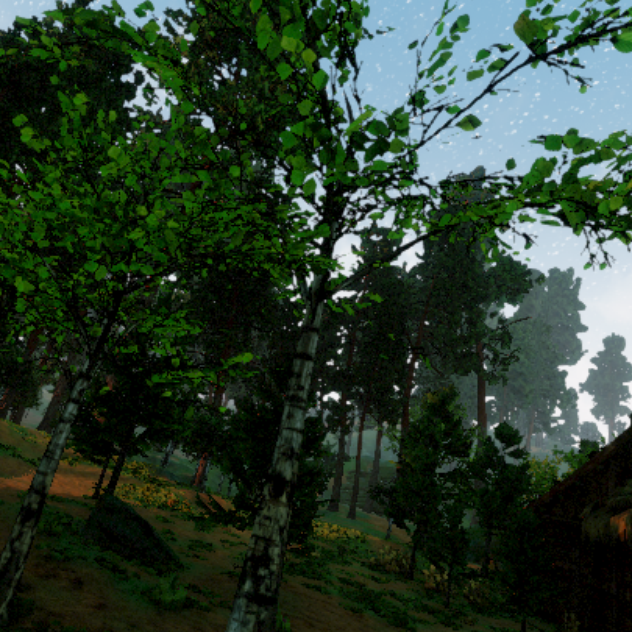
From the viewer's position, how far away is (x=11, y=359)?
1418 inches

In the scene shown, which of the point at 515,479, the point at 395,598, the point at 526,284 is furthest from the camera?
the point at 526,284

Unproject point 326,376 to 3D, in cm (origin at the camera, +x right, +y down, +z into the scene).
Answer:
(109, 738, 6184)

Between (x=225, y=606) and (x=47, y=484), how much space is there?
6.30 m

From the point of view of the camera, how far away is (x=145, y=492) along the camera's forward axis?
28138 millimetres

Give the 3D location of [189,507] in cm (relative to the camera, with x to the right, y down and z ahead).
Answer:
(-750, 1119, 2896)

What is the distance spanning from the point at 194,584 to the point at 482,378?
204ft

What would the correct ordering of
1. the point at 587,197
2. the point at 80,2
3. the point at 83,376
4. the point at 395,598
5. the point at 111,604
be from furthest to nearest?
the point at 80,2 → the point at 395,598 → the point at 587,197 → the point at 111,604 → the point at 83,376

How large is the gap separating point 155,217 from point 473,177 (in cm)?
8310

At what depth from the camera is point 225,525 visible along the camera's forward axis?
1253 cm

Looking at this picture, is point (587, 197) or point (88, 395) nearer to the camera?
point (587, 197)

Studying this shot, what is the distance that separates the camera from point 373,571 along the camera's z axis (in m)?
24.2

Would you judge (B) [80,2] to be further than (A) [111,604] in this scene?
Yes

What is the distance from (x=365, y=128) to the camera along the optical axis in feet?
26.3

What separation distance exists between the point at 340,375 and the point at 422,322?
50.9 ft

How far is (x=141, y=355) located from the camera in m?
19.5

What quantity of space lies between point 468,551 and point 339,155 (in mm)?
45200

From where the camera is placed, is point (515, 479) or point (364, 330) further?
point (364, 330)

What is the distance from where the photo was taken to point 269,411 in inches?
516

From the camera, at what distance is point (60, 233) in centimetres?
458

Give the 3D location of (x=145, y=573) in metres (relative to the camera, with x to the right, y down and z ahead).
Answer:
(-3.89, 5.82, 11.17)

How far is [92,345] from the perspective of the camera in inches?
280

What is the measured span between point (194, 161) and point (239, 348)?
41.1 metres
